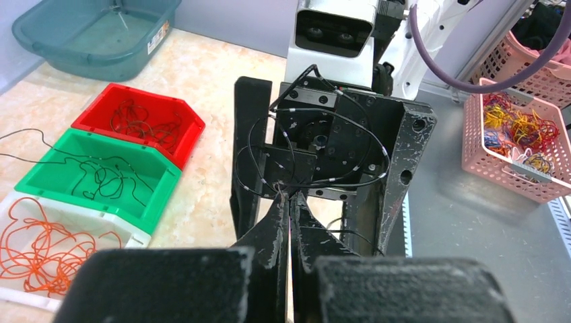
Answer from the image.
So which is further, the surface at (259, 99) or the surface at (494, 271)?
=> surface at (494, 271)
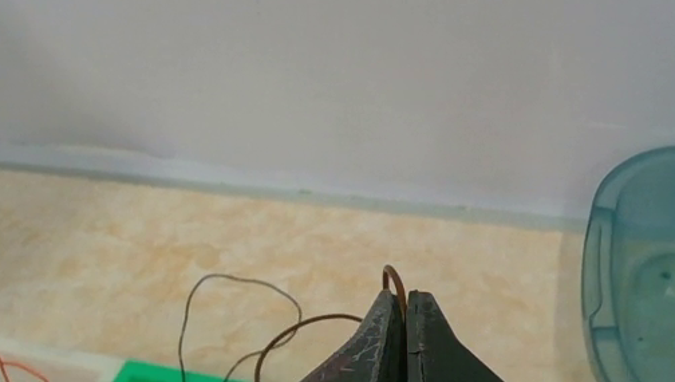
So which is further, the surface at (123, 185) or the surface at (626, 14)?
=> surface at (123, 185)
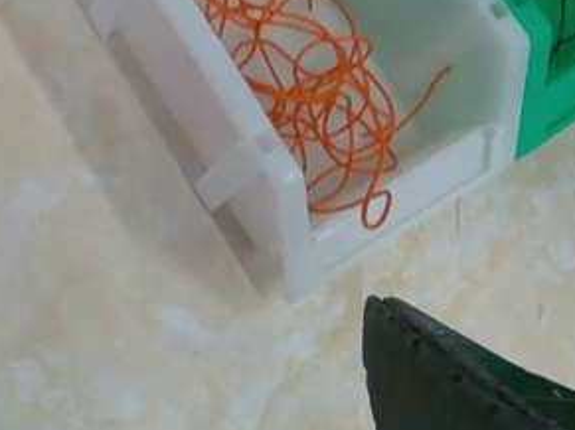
So which is further, the surface at (473, 8) or the surface at (368, 77)?
=> surface at (368, 77)
